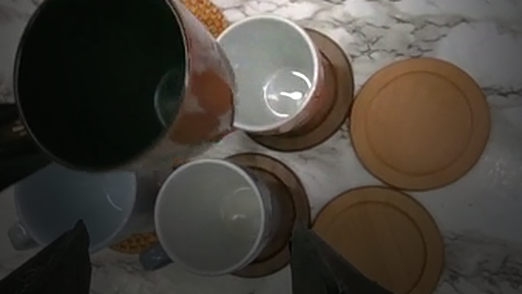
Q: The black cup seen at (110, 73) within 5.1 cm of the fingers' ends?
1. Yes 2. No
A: 2. No
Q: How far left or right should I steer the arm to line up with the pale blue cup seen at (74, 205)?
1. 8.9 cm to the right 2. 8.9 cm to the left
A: 2. 8.9 cm to the left
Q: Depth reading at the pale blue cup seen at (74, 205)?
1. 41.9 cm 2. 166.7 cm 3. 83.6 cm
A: 1. 41.9 cm
